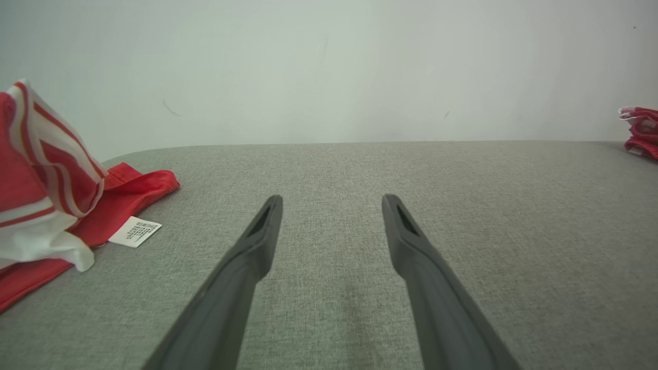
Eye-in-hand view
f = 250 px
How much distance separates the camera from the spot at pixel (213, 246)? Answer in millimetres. Roughly 178 mm.
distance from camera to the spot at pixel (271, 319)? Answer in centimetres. Its depth is about 13.5 cm.
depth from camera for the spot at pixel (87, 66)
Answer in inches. 16.7 in.
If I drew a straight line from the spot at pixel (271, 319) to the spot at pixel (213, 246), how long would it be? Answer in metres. Best guess: 0.071 m.
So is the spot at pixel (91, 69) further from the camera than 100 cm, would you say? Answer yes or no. No
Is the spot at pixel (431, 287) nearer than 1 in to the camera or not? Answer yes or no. No
